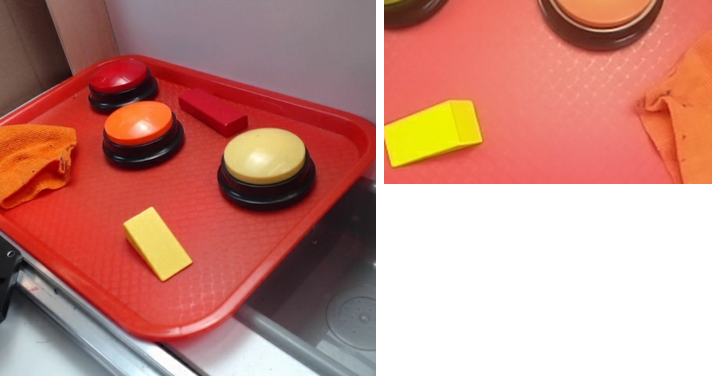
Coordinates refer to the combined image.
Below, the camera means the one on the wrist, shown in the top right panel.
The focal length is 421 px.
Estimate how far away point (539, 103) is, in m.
0.29
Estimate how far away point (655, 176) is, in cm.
28.8
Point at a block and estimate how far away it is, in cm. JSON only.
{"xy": [430, 132], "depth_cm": 26.9}
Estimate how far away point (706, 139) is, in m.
0.28
